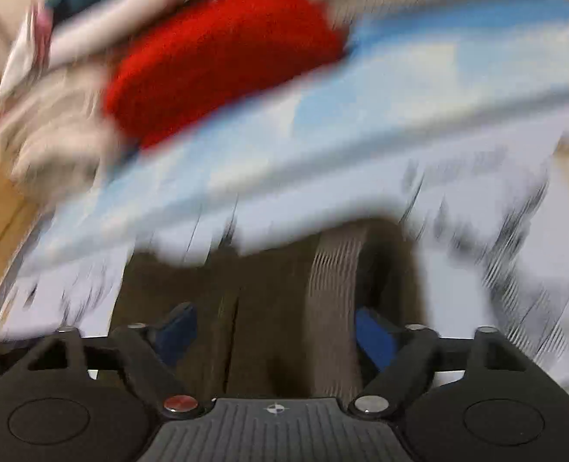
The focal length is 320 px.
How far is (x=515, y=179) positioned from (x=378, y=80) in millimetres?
310

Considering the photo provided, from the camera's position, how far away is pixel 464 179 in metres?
0.294

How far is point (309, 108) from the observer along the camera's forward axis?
0.521 meters

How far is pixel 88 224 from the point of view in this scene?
25.73 inches

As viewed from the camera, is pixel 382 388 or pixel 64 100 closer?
pixel 382 388

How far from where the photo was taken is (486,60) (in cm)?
40.7

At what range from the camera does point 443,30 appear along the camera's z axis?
539 mm

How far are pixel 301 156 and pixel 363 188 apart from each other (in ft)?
0.417

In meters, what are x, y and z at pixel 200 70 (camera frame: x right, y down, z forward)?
(-0.164, -0.319, 0.567)

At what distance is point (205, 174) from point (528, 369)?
1.743ft

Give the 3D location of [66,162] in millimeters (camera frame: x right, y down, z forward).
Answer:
(-601, -193, 732)

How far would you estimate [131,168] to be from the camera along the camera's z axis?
0.727 m

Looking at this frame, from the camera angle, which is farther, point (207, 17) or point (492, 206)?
point (207, 17)

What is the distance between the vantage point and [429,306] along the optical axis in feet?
0.755

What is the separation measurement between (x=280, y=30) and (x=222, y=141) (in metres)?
0.243

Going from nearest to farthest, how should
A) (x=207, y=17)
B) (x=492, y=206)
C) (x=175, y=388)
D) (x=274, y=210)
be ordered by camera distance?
(x=175, y=388) → (x=492, y=206) → (x=274, y=210) → (x=207, y=17)

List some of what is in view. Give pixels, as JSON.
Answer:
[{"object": "ribbed grey waistband", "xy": [334, 290]}]

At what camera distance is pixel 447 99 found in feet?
1.263
